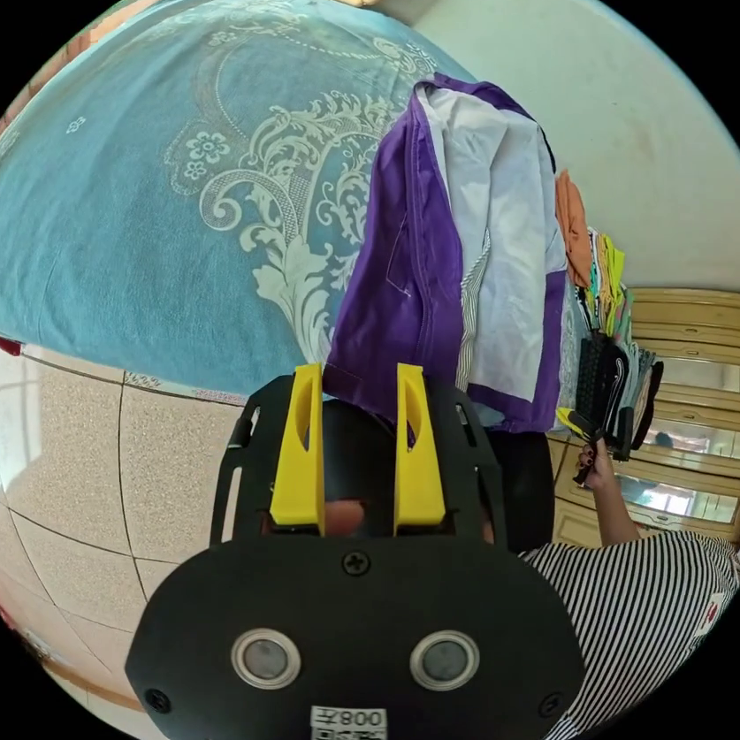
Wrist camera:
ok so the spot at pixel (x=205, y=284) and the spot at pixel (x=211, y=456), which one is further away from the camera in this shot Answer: The spot at pixel (x=211, y=456)
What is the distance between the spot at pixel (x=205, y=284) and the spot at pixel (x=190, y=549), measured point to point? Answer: 0.980 m
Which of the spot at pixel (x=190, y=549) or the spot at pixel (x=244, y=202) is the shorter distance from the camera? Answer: The spot at pixel (x=244, y=202)
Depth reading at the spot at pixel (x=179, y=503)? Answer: 0.588 m
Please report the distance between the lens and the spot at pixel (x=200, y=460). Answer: 0.630 m
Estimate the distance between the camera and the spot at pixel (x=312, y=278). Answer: 0.211 m
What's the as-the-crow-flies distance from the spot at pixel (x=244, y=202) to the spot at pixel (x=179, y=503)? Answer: 0.881 m
